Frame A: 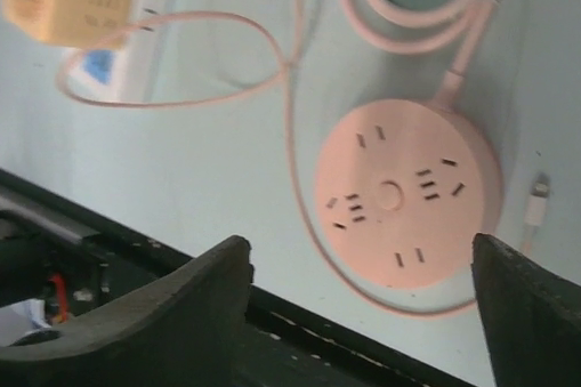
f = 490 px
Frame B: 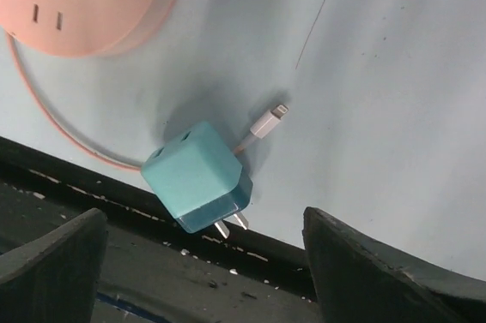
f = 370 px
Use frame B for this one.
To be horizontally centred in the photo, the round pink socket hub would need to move right.
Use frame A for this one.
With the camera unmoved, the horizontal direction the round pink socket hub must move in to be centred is left.
